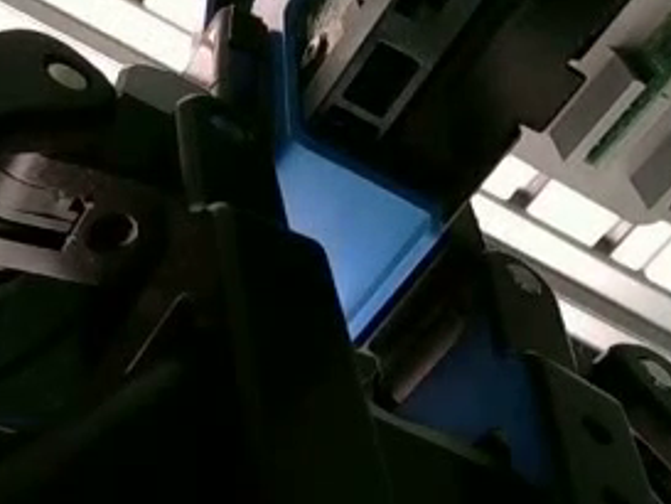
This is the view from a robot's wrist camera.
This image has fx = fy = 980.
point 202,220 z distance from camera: 3.8 in
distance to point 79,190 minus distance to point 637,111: -8.2 in
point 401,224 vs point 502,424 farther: Point 401,224
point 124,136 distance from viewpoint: 4.4 in
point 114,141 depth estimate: 4.4 in
